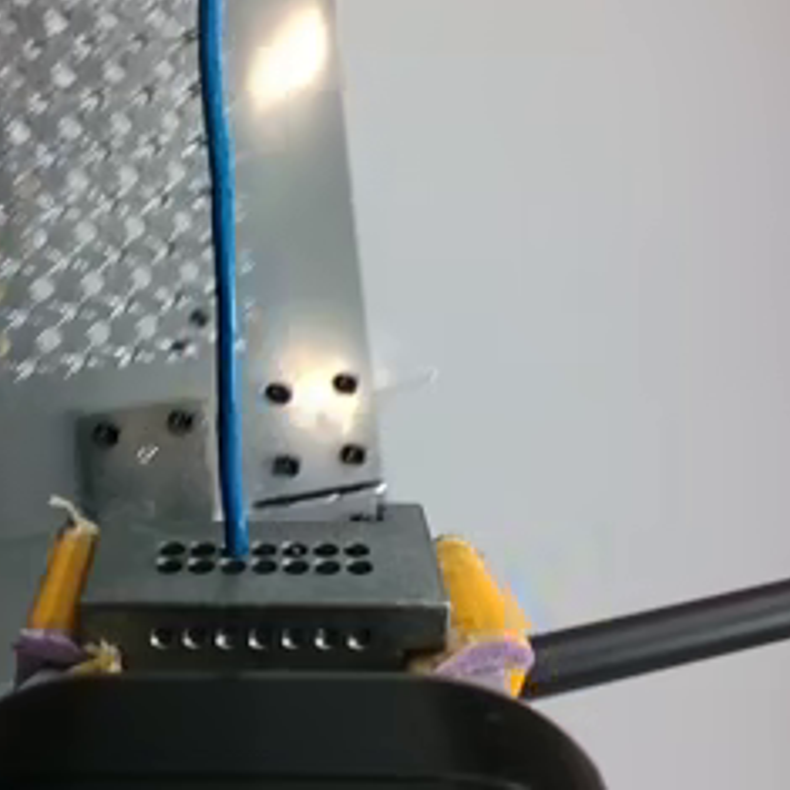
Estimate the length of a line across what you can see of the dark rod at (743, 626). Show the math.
Physical size ≈ 2.7 cm
Opposite edges: (736, 592), (749, 648)
Size in pixels = √((749 − 736)² + (648 − 592)²) = 57 px
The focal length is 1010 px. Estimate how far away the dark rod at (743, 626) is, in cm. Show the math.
Depth = focal length × physical size / size in pixels = 1010 × 2.7 / 57 = 47.8 cm
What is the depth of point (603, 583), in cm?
49.1
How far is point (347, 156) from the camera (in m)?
0.422
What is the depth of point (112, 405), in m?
0.405
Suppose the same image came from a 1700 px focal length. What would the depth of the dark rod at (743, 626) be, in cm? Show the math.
Depth = focal length × physical size / size in pixels = 1700 × 2.7 / 57 = 80.5 cm
